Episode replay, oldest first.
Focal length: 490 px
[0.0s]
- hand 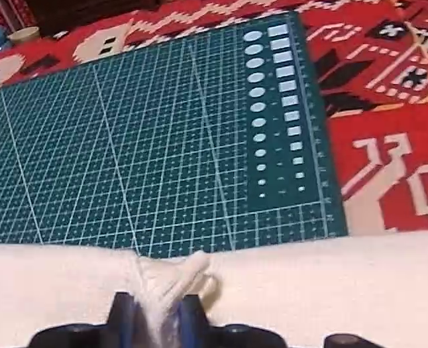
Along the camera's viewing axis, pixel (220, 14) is 39.5 cm out.
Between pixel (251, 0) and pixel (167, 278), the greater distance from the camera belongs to pixel (251, 0).
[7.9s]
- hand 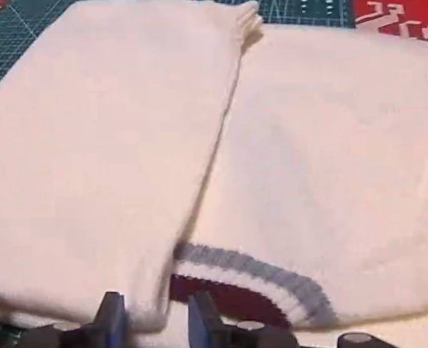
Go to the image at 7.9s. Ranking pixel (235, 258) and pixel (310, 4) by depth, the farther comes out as pixel (310, 4).
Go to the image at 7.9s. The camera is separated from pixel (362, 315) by 16.2 cm.
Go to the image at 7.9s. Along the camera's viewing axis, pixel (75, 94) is 24.2 cm out.
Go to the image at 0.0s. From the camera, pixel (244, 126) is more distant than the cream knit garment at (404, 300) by 11.3 cm.
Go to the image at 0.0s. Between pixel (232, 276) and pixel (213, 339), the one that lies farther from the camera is pixel (232, 276).
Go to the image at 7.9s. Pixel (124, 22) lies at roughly 28.4 cm from the camera.
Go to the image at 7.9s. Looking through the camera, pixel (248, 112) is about 24.2 cm away.
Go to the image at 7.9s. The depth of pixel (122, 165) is 21.1 cm.
